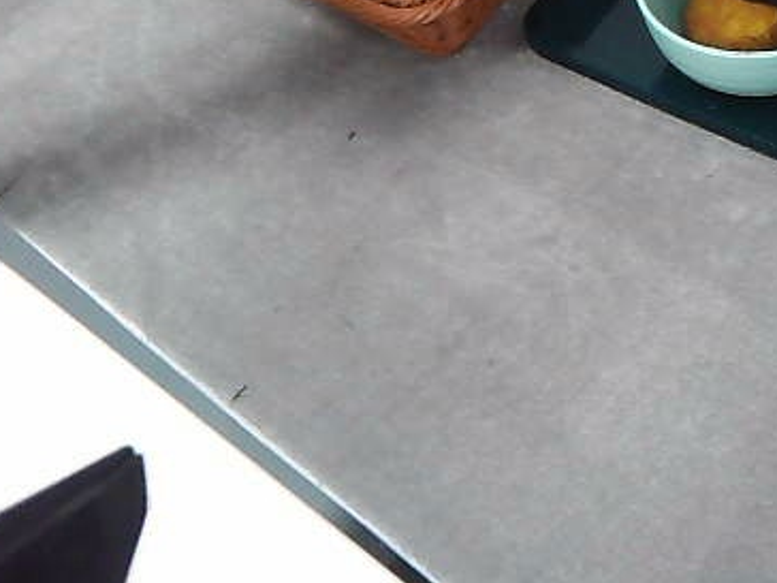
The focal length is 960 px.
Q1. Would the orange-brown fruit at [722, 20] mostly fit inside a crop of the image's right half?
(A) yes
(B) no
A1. (A)

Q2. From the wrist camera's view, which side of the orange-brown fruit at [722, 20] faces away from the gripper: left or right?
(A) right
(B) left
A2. (A)

